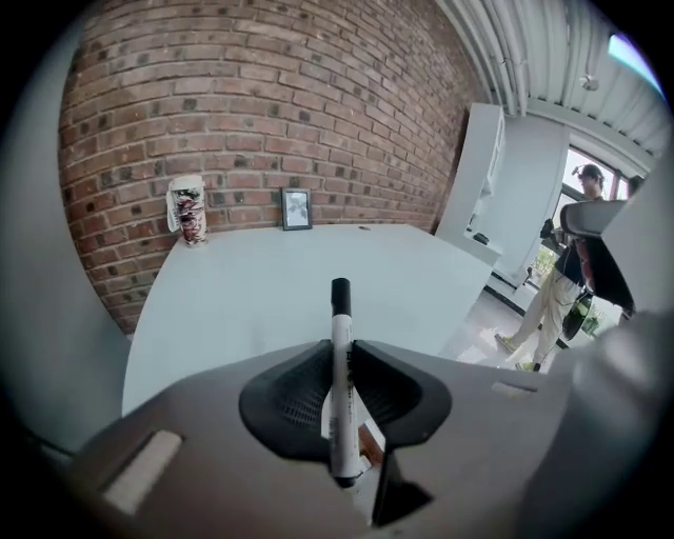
The marker at (339, 367) from the spot at (385, 142), distance? Answer in a sentence.

The 3D distance between the marker at (339, 367) and the spot at (385, 142) comes to 34.3 inches.

The spot at (268, 211) from the spot at (418, 159), distance? Answer in a sentence.

The 3D distance between the spot at (268, 211) and the spot at (418, 159) comes to 35.6 inches.

The spot at (441, 233) from the spot at (313, 273), distance? Answer in a sentence.

The 3D distance between the spot at (441, 233) and the spot at (313, 273) comes to 54.2 inches.

The spot at (377, 240) from the spot at (441, 231), distance? Answer in a sentence.

The 3D distance between the spot at (377, 240) and the spot at (441, 231) comes to 40.3 inches.

Which one is less deep in the scene, the spot at (268, 211) or the marker at (339, 367)? Answer in a sentence.

Between the marker at (339, 367) and the spot at (268, 211), the nearer to the camera turns out to be the marker at (339, 367).

Which one is farther, camera-wise: the spot at (441, 231) or the spot at (385, 142)? Answer in a sentence.

When the spot at (441, 231) and the spot at (385, 142) are compared by camera distance, the farther is the spot at (441, 231).

